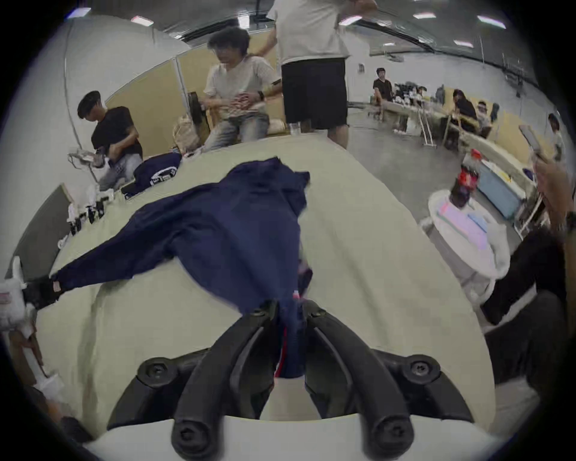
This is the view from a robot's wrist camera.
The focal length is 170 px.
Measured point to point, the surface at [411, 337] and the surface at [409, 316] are 2.9 cm apart.
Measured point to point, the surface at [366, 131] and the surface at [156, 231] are 305.1 cm apart.
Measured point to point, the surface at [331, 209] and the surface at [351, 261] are 12.1 cm apart.
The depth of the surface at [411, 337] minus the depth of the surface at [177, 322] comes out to -4.6 cm.
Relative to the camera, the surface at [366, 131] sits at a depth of 232.3 cm.
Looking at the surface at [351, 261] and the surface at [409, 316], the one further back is the surface at [351, 261].
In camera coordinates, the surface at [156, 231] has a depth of 26.6 cm.
